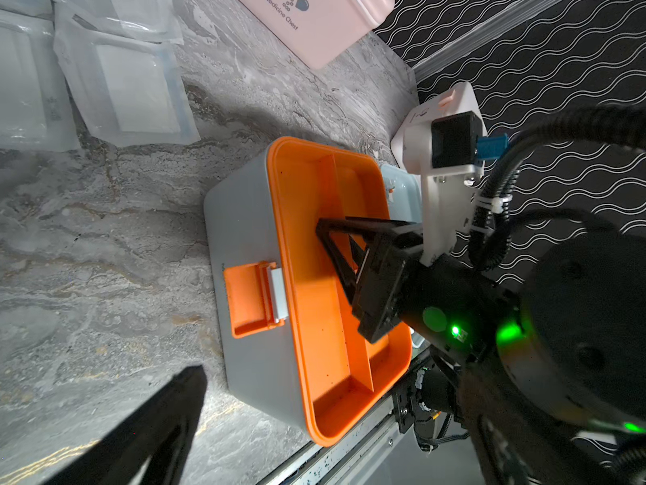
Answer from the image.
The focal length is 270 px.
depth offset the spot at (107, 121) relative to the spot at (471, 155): 6.6 centimetres
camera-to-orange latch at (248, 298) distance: 18.6 centimetres
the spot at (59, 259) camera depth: 21.0 centimetres
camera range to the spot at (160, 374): 24.5 centimetres
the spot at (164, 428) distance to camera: 8.1 centimetres
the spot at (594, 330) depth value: 10.3 centimetres
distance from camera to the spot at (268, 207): 20.1 centimetres
